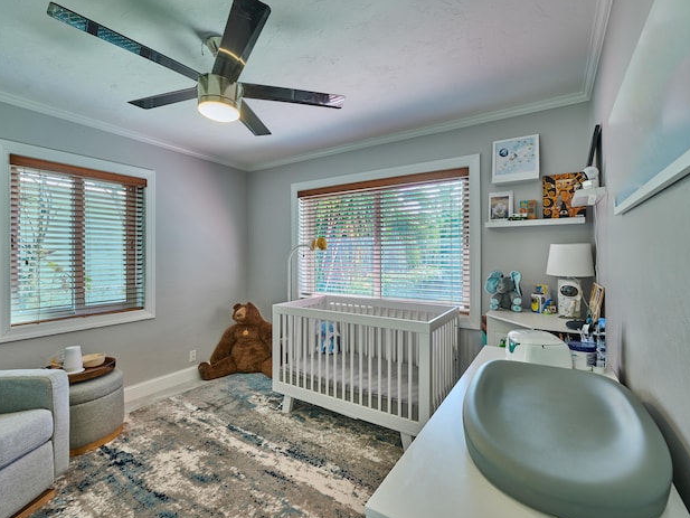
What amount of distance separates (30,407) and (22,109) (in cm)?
203

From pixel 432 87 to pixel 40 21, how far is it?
206cm

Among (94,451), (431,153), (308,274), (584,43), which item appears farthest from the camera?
(308,274)

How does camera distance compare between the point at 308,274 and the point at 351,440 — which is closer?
the point at 351,440

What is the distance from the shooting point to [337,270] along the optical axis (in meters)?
3.31

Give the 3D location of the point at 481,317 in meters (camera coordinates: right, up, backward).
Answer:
(1.06, -0.45, -2.45)

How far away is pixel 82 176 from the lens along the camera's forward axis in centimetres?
252

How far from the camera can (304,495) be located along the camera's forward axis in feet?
5.31

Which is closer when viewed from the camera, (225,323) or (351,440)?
(351,440)

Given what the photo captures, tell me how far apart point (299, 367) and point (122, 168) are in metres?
2.29

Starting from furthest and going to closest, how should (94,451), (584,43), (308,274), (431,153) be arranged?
1. (308,274)
2. (431,153)
3. (94,451)
4. (584,43)

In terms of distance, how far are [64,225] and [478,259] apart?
323cm

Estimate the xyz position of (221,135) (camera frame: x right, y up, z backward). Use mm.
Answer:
(-1112, 1109, -2856)

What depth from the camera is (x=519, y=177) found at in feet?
7.50

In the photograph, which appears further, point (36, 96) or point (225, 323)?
point (225, 323)

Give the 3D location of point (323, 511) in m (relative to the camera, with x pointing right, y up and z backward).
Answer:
(-0.10, -1.23, -1.51)

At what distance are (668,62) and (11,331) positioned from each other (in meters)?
3.45

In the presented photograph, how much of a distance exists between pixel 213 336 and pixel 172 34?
2.80 meters

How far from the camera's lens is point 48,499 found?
1595mm

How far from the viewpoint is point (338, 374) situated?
7.37 ft

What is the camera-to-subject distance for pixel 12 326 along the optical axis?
86.4 inches

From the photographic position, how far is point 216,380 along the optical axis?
124 inches

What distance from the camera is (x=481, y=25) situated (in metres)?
1.51
